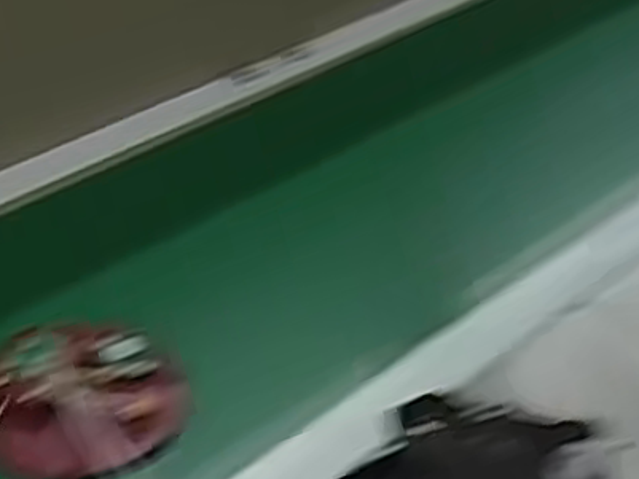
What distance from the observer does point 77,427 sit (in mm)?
542

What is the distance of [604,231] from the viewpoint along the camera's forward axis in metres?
0.962

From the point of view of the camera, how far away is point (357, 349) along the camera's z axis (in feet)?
4.254

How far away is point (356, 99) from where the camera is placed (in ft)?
3.956

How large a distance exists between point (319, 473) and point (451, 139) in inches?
28.36

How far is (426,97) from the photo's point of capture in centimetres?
117.9

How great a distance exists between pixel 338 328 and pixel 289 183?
0.625ft

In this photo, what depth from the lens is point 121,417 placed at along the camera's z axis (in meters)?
0.544

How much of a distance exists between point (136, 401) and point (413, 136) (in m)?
0.706

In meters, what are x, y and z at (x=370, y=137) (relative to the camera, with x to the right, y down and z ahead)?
(0.056, -0.115, 1.218)

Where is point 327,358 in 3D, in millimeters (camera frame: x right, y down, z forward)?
(10, 149, 1308)

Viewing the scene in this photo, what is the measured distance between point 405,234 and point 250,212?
188mm

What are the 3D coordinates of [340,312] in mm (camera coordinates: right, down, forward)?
(25, 90, 1293)

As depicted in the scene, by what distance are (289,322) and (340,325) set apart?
0.064 metres

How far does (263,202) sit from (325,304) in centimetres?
14.8

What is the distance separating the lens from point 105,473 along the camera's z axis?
518mm

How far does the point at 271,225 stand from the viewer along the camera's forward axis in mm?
1278

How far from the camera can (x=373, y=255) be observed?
1.261 m
